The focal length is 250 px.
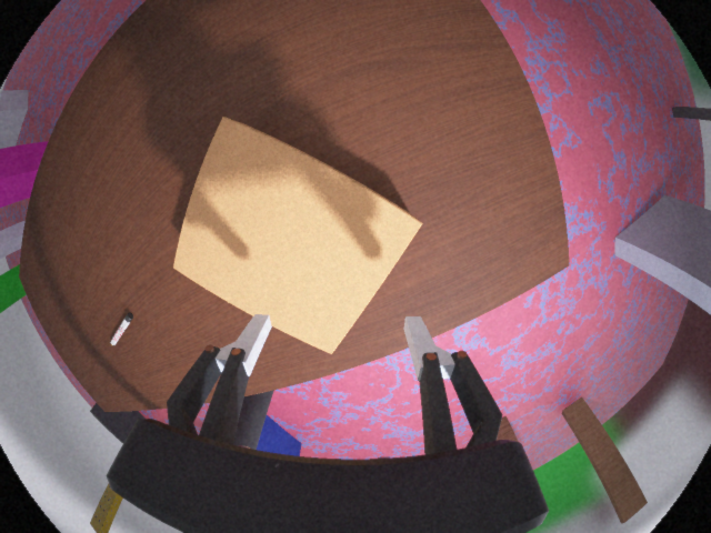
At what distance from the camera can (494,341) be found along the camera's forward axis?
3.426 ft

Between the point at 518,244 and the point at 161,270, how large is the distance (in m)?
0.360

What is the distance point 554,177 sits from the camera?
0.562 ft

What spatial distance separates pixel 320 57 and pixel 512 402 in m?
1.912

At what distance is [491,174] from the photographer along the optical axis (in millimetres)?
175

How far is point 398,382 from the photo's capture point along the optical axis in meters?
1.126

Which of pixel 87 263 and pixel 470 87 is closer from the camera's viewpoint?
pixel 470 87

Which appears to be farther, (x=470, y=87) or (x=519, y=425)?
(x=519, y=425)

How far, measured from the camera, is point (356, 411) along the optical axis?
121.8cm

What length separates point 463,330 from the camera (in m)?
1.011

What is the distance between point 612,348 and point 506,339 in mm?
1437

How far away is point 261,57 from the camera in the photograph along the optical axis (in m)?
0.138

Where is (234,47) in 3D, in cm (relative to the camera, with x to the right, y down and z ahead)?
(-10.1, -18.5, 13.1)

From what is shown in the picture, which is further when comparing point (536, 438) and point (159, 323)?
point (536, 438)

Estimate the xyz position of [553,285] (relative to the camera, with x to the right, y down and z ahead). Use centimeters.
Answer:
(97.1, 9.5, 93.6)

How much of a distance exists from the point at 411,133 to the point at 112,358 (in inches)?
22.08

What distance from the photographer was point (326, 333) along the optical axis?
183mm
